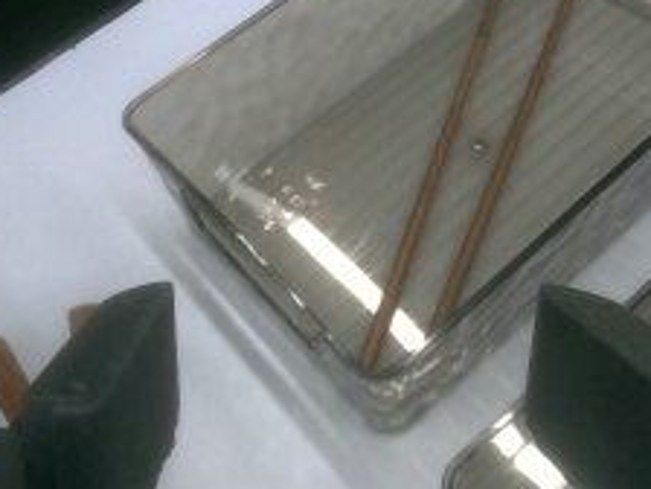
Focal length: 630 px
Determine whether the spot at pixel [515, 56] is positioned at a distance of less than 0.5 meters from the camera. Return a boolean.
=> True
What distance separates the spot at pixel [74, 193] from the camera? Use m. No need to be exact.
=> About 0.33 meters.
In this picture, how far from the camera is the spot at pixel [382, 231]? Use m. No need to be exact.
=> About 0.29 meters.
